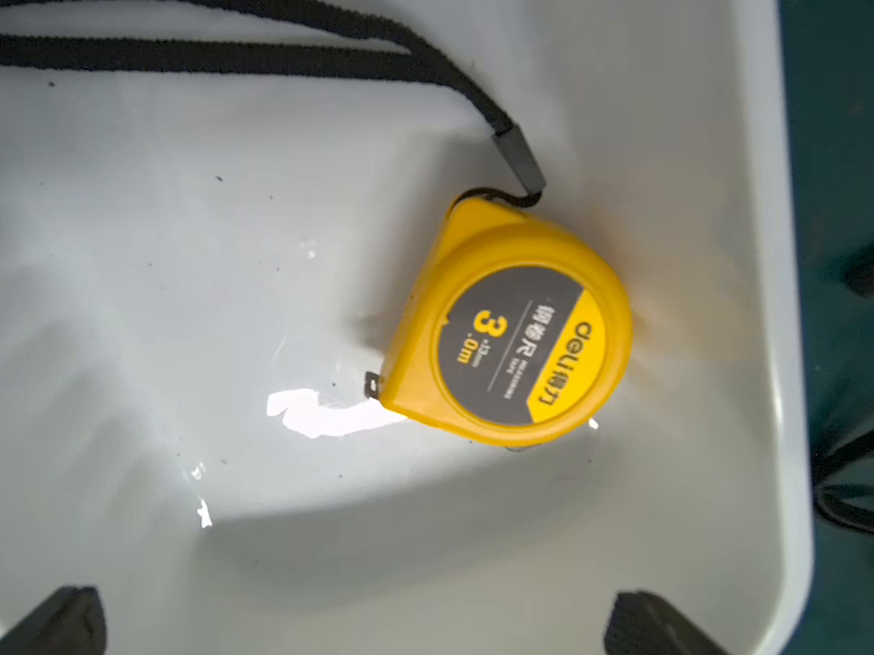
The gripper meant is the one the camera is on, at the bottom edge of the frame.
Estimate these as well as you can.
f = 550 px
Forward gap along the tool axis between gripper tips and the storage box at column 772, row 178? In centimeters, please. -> 2.2
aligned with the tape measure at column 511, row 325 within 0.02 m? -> No
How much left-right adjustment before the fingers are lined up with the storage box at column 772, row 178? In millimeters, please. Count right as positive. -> 64
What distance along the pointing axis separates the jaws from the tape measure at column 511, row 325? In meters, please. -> 0.056
